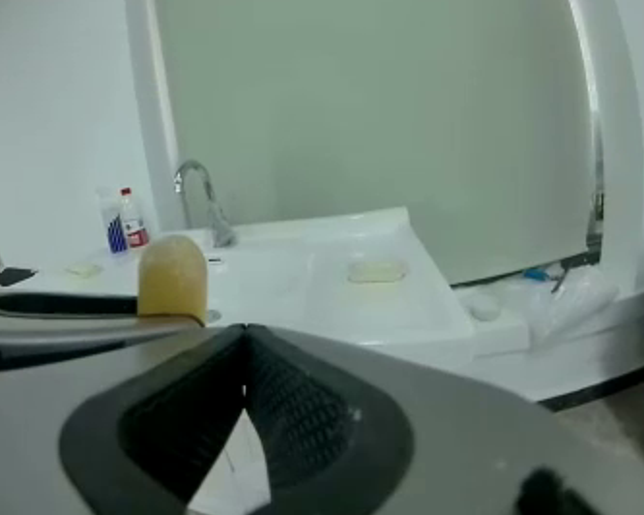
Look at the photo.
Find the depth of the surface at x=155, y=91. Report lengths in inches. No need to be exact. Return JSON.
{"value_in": 32}

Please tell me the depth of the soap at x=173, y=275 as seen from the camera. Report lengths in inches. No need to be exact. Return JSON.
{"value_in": 5}

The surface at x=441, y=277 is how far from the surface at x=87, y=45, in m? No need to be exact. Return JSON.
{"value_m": 1.30}

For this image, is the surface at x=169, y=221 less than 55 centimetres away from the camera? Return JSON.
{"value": false}

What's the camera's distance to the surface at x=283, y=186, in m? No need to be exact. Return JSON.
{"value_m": 0.97}

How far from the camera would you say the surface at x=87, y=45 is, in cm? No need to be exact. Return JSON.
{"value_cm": 65}

